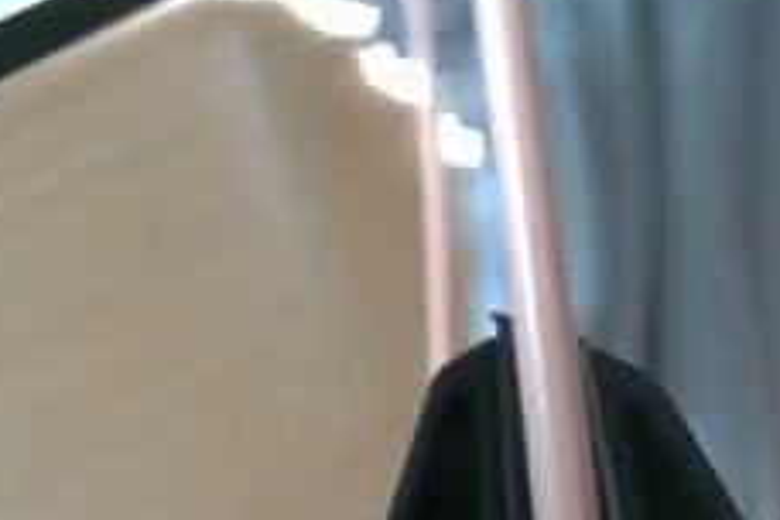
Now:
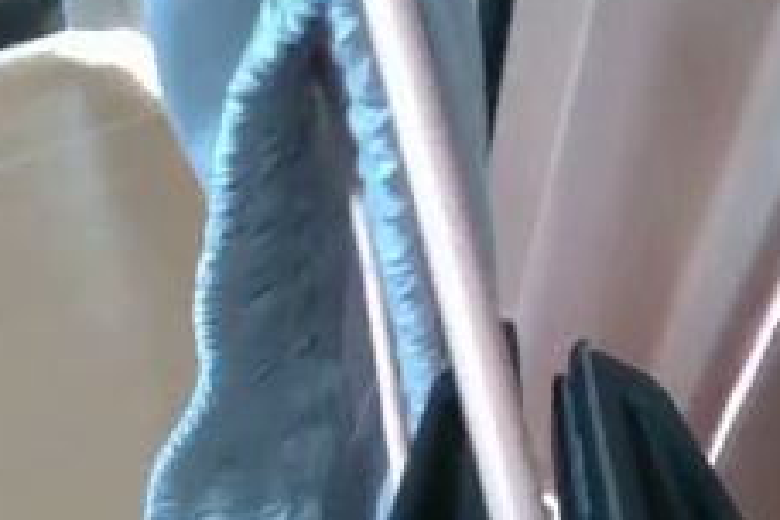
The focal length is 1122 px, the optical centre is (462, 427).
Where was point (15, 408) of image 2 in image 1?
[221, 333]
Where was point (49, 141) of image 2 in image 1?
[220, 80]
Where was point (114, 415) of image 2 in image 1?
[311, 332]
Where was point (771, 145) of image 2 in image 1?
out of view
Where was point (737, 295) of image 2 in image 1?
out of view
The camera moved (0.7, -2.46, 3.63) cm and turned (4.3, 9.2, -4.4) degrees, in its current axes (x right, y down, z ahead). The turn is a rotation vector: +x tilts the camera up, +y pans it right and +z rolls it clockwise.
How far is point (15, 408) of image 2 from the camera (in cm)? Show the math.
In image 1: (221, 333)
Lens distortion: small
Without the rotation = (221, 333) rotated by (-4.3, -9.2, 4.4) degrees = (31, 389)
Shift in y = 389 − 408 = -19 px
Pixels from centre = 389 − 427 = -38 px
Depth = (focal length × move down − pixels from centre × move ahead) / shift = (1122 × (-2.46) − (-38) × 3.63) / (-19) = (-2760.12 − (-137.94)) / (-19) = -2622.18 / (-19) = 138.0 cm
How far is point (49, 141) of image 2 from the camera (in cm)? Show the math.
In image 1: (220, 80)
Lens distortion: small
Without the rotation = (220, 80) rotated by (-4.3, -9.2, 4.4) degrees = (56, 132)
Shift in y = 132 − 141 = -9 px, too small to triangulate
Depth ≈ 163.5 cm
